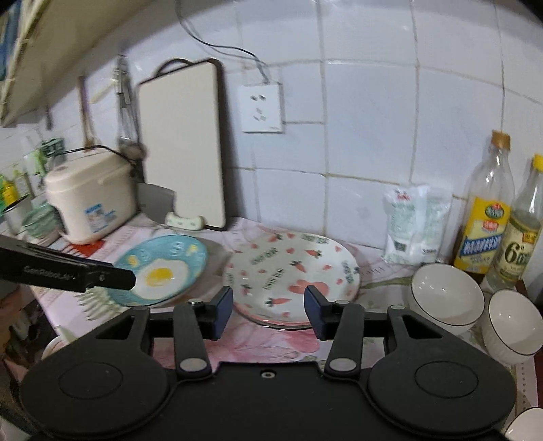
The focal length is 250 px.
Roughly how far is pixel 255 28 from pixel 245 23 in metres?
0.024

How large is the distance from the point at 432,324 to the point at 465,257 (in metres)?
0.360

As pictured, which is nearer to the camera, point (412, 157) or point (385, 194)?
point (412, 157)

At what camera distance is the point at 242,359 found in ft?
0.948

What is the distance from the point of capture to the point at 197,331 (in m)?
0.074

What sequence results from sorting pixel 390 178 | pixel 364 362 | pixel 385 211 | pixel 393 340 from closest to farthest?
1. pixel 393 340
2. pixel 364 362
3. pixel 390 178
4. pixel 385 211

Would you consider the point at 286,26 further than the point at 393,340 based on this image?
Yes

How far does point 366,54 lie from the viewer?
293 mm

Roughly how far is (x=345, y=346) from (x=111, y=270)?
0.591ft

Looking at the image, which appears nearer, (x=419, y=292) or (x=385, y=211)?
(x=419, y=292)

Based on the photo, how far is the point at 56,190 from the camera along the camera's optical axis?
448 mm

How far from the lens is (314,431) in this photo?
37 millimetres

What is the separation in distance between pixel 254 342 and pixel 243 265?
0.133m

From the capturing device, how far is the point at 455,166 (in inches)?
12.36

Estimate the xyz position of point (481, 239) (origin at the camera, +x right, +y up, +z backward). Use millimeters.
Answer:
(333, -7, -288)

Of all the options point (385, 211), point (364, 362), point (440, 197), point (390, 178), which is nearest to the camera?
point (364, 362)

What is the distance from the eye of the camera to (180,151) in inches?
20.45

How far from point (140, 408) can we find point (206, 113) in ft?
1.653

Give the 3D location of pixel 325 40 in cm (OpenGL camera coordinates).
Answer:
(9.3, 31.0, -30.8)

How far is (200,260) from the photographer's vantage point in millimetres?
436

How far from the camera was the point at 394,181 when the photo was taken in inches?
15.13

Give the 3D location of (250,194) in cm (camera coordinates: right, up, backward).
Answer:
(-3.5, 8.8, -54.6)

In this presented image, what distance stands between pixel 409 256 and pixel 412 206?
0.272 feet
